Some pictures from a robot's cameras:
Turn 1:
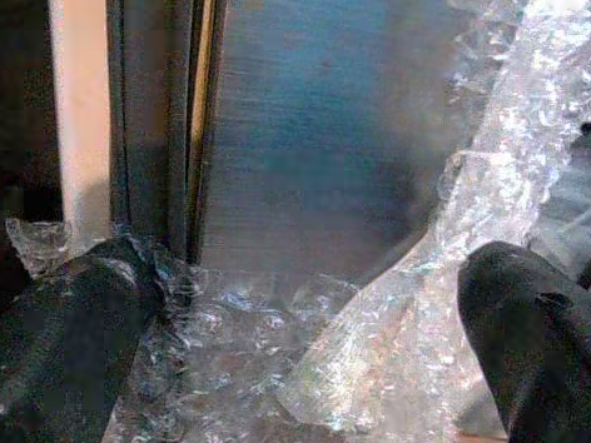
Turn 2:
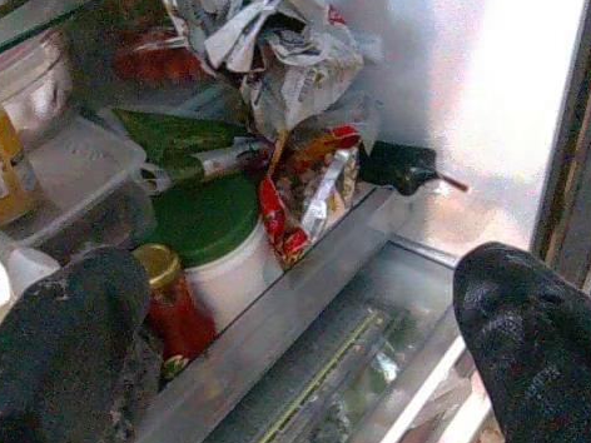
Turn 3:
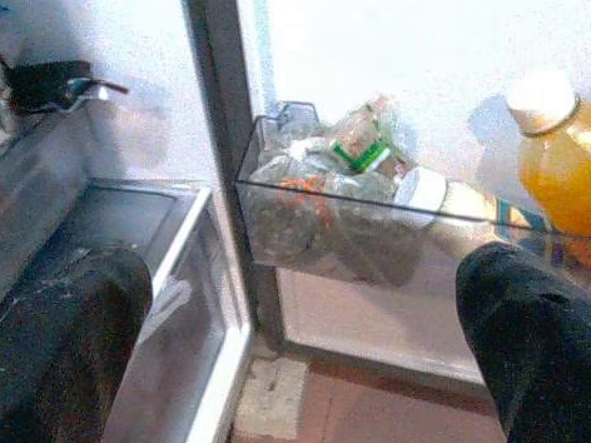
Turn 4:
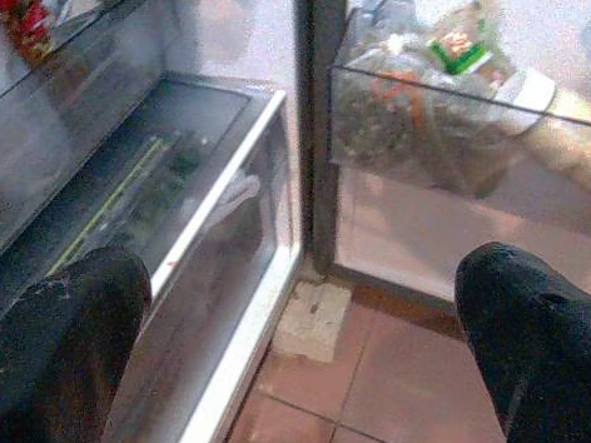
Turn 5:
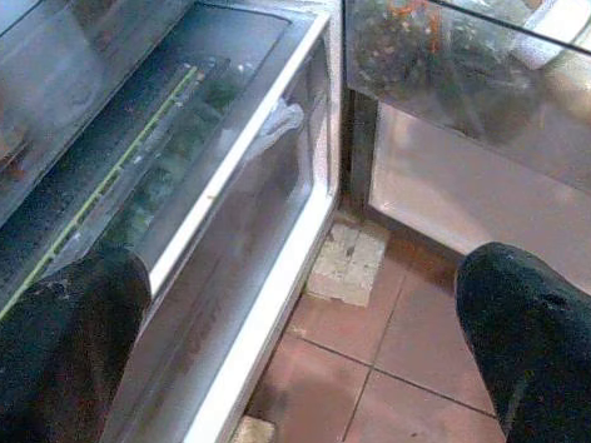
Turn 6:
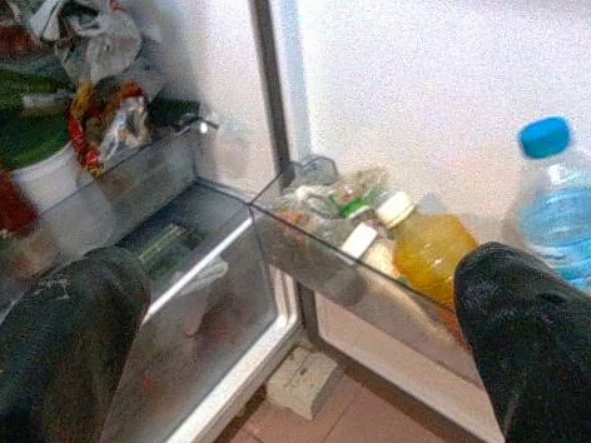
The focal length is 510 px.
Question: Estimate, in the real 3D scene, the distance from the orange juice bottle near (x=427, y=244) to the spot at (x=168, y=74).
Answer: 43.5 cm

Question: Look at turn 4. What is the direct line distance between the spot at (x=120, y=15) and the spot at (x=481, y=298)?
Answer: 44.5 cm

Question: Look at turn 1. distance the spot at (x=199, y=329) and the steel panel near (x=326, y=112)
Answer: 5.1 cm

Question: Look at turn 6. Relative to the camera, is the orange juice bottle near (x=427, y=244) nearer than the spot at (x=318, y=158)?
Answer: yes

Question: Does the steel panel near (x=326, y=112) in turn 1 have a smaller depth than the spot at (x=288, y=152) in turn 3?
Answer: yes

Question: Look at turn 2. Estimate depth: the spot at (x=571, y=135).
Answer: 39.1 cm

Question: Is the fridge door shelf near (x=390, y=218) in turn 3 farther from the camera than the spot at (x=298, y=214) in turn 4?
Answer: no

